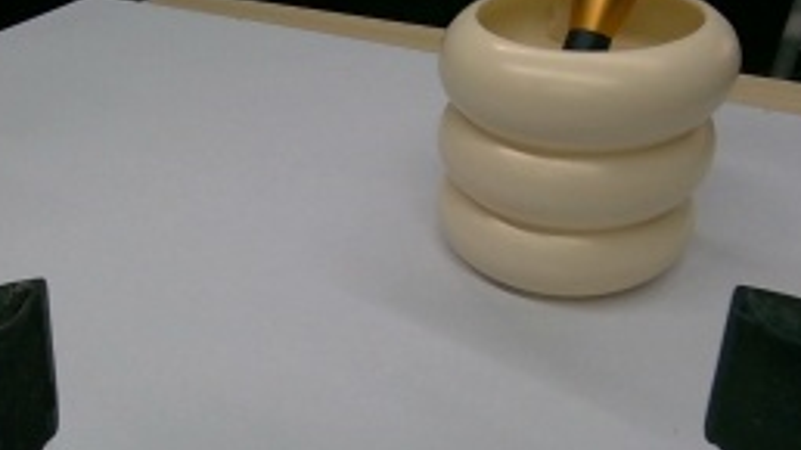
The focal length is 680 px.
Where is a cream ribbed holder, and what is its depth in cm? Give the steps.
Pixel: (575, 141)
Endpoints: (438, 129), (713, 148)
Apparent span = sqrt((713 - 438)^2 + (148 - 129)^2) = 276 px
Real span ≈ 9.7 cm
Distance = focal length * real span / apparent span = 680 * 9.7 / 276 = 23.9 cm
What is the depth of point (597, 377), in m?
0.231
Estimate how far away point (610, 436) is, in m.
0.212
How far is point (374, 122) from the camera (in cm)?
40.0
